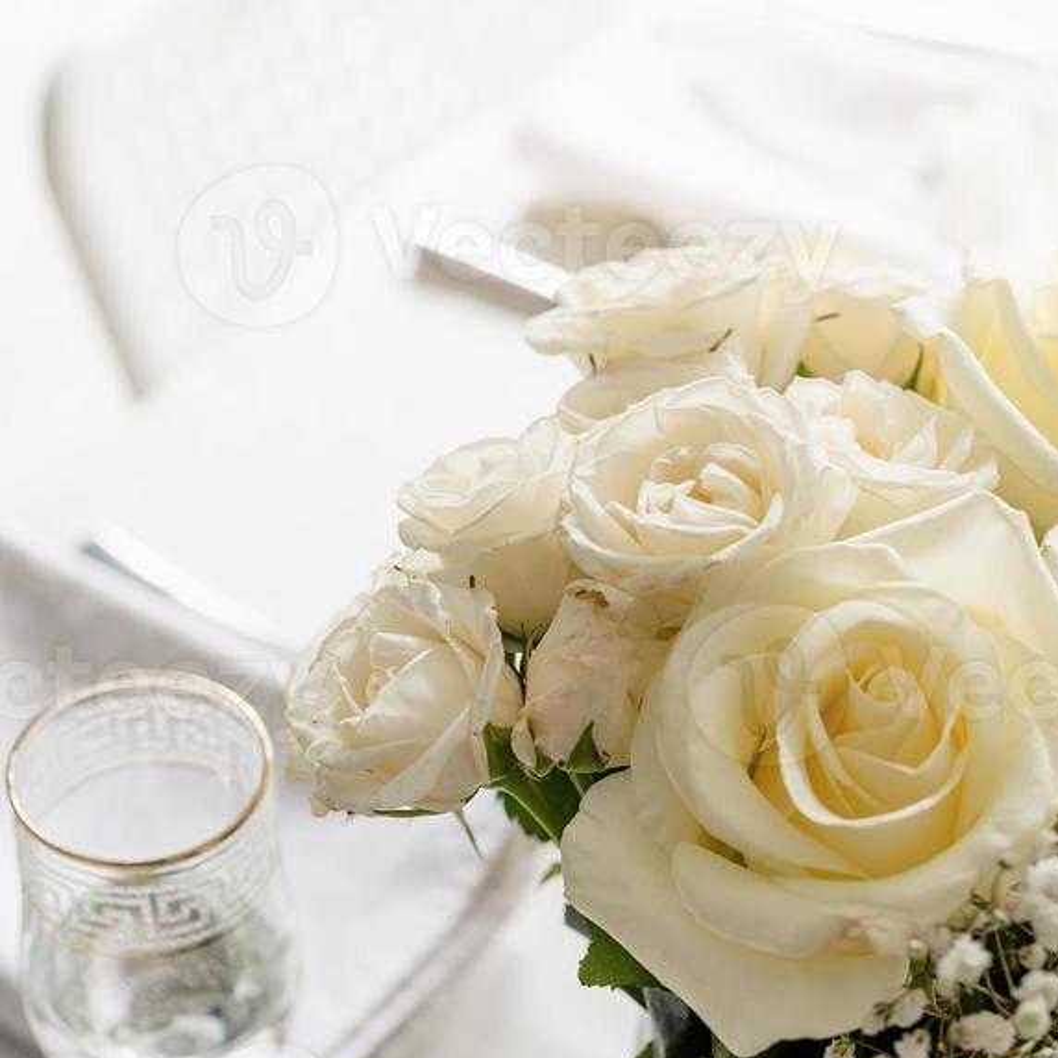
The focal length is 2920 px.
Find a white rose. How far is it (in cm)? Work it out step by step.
Pixel: (846, 766)
Edges: (640, 960), (1045, 578)
Apparent size = √((1045 - 640)² + (960 - 578)²) = 557 px
True size ≈ 9.7 cm
Distance from the camera = focal length · true size / apparent size = 2920 · 9.7 / 557 = 50.9 cm
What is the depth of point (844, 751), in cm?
50.9
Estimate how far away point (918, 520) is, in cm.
51.4
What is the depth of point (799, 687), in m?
0.51
